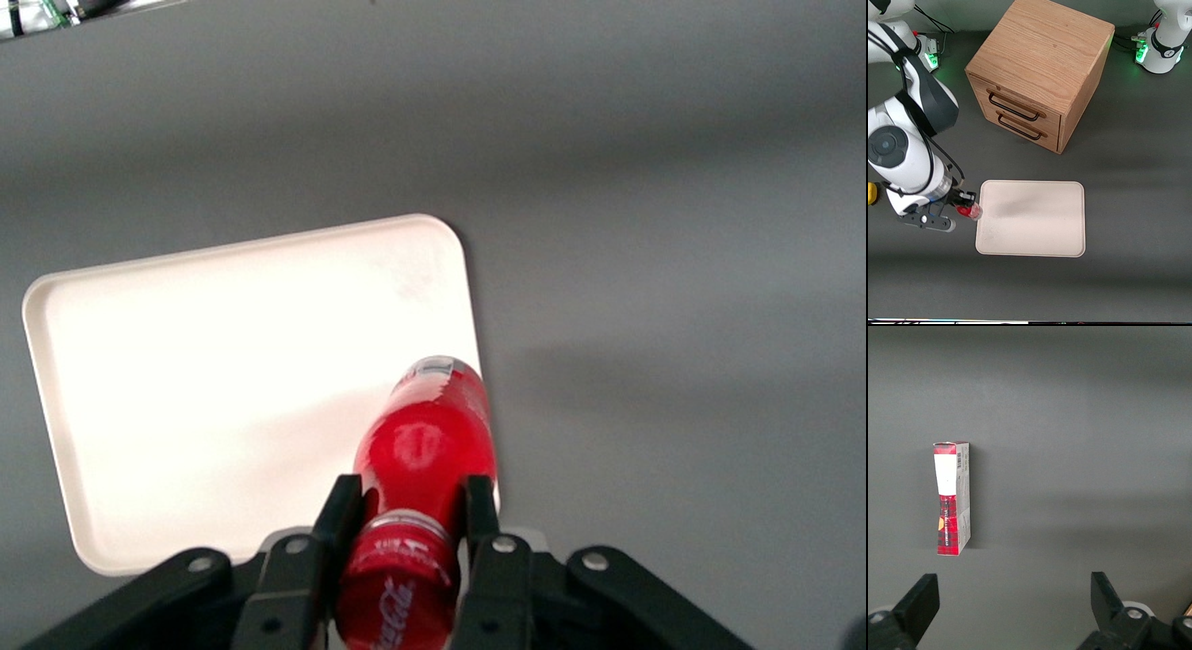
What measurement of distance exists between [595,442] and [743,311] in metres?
0.155

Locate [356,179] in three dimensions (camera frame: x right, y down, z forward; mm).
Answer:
(-65, -116, 413)

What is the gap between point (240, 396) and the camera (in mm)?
435

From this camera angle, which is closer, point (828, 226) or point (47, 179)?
point (828, 226)

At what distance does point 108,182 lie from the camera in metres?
0.426

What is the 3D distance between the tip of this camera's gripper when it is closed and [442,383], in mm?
59

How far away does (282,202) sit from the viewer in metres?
0.418

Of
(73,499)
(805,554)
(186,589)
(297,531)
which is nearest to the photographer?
(186,589)

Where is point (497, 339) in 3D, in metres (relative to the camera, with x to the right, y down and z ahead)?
(0.047, 0.011, 0.418)

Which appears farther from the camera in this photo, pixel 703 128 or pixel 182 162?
pixel 182 162

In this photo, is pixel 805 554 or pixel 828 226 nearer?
pixel 828 226

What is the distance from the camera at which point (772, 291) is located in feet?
1.316

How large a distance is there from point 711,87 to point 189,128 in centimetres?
40.8

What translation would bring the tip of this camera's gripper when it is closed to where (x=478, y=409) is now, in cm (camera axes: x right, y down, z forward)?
(2.4, -2.2, 4.1)

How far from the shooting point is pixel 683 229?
1.316ft

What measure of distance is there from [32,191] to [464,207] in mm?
360

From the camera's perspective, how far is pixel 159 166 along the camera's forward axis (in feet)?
1.385

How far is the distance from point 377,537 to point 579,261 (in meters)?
0.336

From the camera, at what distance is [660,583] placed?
9.5 cm

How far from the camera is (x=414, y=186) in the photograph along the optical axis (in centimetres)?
41.1

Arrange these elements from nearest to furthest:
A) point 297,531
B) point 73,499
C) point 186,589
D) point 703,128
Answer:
point 186,589
point 297,531
point 703,128
point 73,499

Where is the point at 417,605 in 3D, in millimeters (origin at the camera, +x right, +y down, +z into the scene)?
(-4, 56, 103)

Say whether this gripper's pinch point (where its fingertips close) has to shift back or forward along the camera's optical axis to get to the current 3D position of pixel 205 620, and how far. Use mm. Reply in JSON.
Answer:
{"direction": "back", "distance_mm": 58}

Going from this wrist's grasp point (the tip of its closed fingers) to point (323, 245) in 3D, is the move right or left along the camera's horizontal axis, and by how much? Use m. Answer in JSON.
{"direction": "left", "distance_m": 0.084}

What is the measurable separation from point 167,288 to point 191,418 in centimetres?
11.0

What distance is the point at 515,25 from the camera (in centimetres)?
39.5

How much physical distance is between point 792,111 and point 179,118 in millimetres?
476
